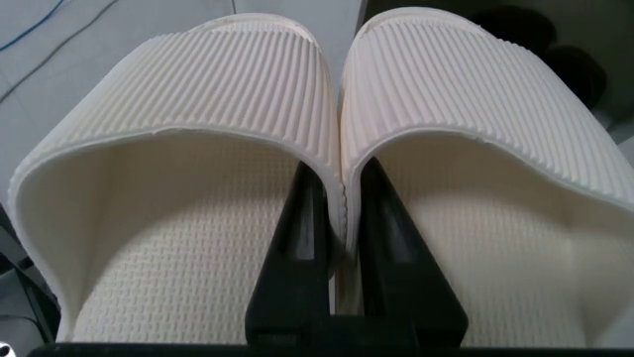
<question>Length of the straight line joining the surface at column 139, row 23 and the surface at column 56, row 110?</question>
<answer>Roughly 14.7 in</answer>
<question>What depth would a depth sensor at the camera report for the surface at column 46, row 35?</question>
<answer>Roughly 39.6 in</answer>
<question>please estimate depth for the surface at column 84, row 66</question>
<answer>Roughly 37.7 in</answer>
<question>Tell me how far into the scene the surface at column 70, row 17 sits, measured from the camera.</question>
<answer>Roughly 41.0 in</answer>
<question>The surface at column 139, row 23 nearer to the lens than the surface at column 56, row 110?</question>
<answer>Nope</answer>
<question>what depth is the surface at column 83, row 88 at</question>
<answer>Roughly 36.4 in</answer>
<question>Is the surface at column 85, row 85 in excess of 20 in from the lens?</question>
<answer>Yep</answer>
